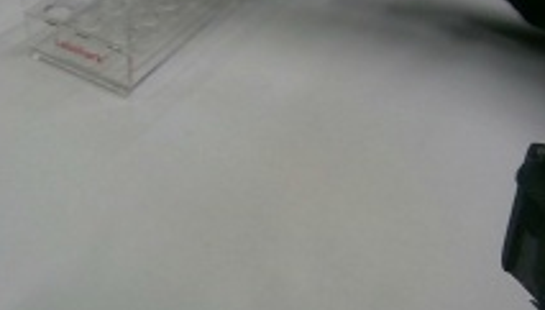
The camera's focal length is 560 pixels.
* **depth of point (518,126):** 369 mm
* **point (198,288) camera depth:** 247 mm
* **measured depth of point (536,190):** 88 mm
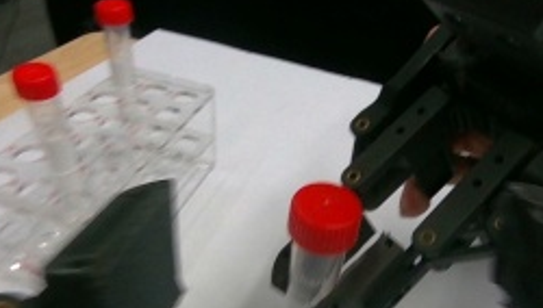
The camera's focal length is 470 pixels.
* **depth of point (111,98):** 340 mm
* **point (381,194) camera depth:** 182 mm
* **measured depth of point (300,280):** 148 mm
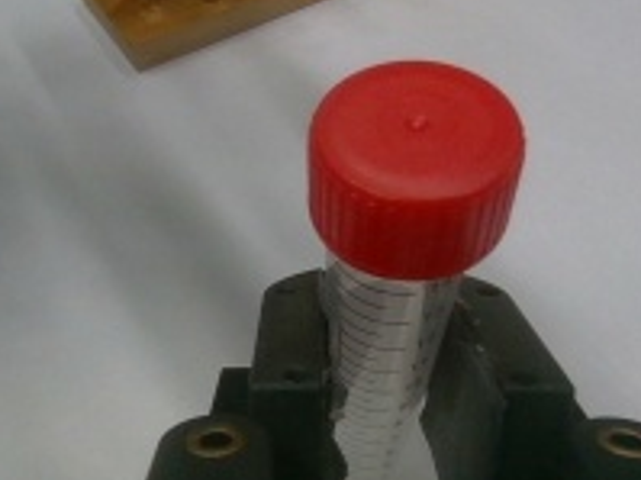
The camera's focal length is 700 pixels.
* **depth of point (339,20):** 336 mm
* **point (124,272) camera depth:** 246 mm
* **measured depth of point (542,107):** 296 mm
